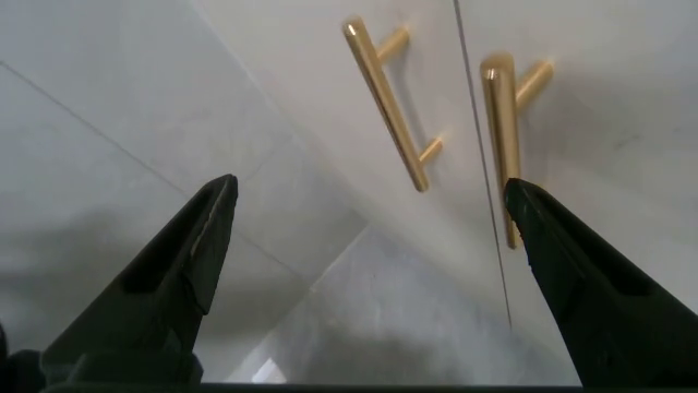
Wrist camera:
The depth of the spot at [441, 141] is 269 millimeters.
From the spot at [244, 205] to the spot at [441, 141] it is 477 millimeters.
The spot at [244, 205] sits 663 millimeters from the camera.
